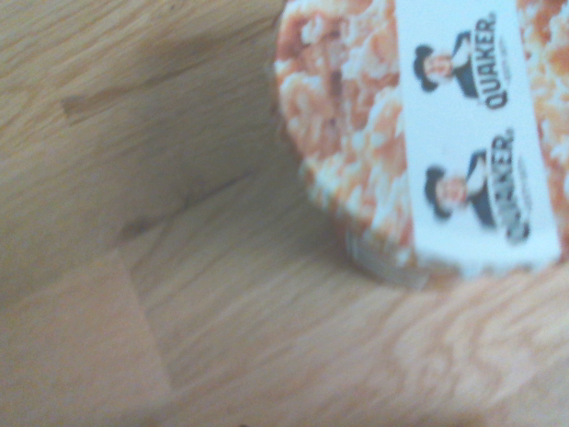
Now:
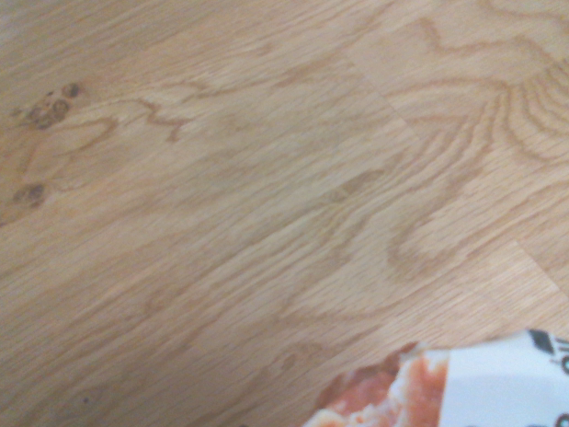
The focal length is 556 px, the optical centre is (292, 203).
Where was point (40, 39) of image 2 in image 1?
out of view
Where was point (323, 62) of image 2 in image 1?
out of view
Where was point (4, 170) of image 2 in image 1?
out of view
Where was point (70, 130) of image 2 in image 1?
out of view
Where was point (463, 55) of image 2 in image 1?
out of view
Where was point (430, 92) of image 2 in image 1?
out of view
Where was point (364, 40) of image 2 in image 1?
out of view
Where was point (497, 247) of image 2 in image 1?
out of view
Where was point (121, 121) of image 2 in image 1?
out of view
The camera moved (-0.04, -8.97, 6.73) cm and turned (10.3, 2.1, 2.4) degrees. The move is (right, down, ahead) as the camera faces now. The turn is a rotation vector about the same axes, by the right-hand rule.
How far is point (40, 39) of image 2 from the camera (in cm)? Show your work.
In image 1: out of view, so can't triangulate
Depth ≈ 24.6 cm
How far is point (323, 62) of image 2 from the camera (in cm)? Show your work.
In image 1: out of view, so can't triangulate
Depth ≈ 23.4 cm
